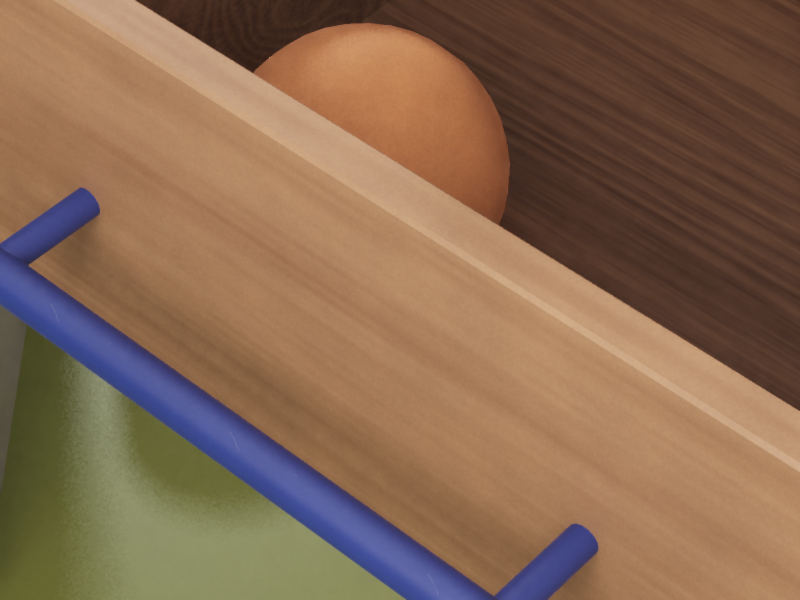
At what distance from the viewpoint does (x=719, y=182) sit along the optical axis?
2.183 ft

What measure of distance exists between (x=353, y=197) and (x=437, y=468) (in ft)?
0.232

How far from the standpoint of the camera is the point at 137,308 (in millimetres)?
587

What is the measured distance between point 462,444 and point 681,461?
6.6cm

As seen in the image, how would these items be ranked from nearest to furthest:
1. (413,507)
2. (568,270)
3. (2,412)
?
(568,270) → (413,507) → (2,412)

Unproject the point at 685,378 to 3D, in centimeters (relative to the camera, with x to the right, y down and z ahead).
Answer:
(5.3, 1.5, 45.7)

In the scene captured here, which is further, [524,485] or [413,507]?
[413,507]

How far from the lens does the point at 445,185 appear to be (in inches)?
22.99

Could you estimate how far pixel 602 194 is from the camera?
662 millimetres

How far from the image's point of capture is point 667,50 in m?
0.703

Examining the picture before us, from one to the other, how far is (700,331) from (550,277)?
0.160 meters

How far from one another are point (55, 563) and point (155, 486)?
5.2cm

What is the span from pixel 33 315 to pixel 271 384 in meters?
0.057

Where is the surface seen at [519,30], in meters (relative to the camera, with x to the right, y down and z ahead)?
(0.035, -0.078, 0.709)

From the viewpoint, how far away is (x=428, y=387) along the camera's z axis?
51.5cm

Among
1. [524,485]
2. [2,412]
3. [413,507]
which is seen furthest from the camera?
[2,412]

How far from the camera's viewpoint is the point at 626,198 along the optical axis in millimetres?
661

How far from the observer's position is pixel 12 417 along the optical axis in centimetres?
98.2

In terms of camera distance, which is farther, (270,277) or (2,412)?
(2,412)

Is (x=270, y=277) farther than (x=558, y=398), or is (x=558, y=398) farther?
(x=270, y=277)

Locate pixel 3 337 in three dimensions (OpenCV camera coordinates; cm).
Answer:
(-15.5, 1.5, 95.7)

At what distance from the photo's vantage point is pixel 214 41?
659mm

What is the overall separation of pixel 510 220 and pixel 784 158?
0.080m
